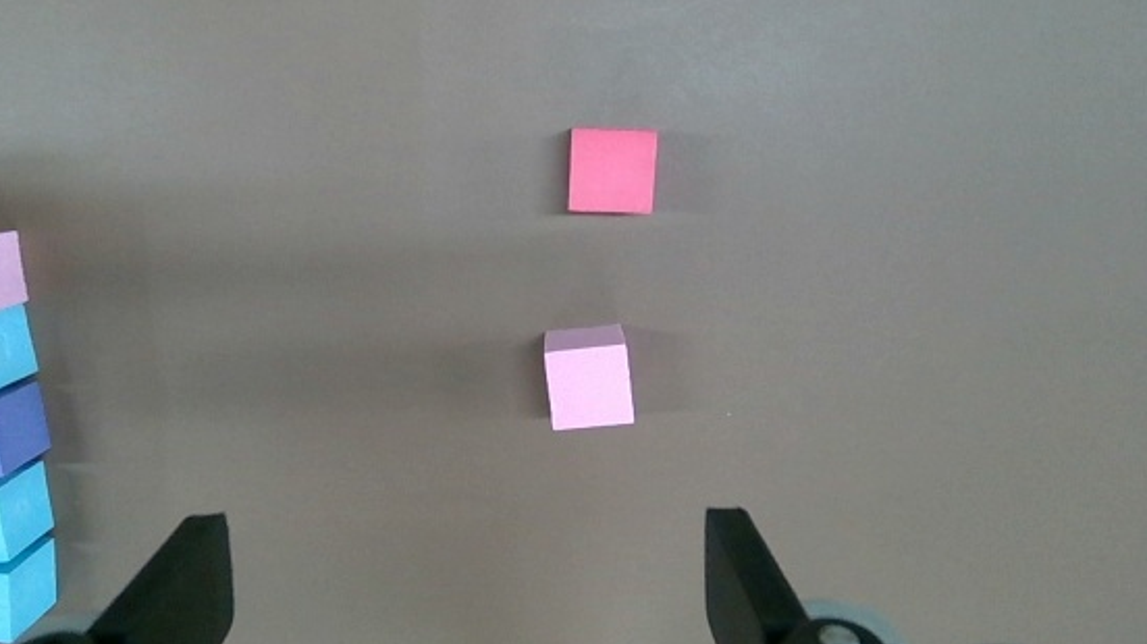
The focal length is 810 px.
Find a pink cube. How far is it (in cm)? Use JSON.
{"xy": [589, 379], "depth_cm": 58.8}
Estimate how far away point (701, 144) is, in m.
0.620
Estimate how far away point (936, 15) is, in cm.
59.6
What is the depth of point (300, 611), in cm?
69.2
